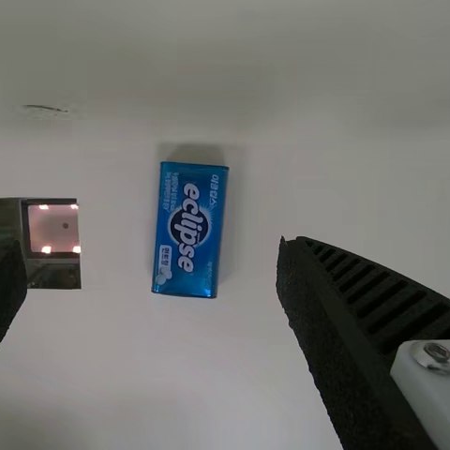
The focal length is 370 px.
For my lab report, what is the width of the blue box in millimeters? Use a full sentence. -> The blue box is roughly 36 millimetres across.
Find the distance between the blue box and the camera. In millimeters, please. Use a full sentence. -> The scene depth at the blue box is 209 millimetres.
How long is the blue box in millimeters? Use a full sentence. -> The true length of the blue box, not its pixel size, is 76 millimetres.
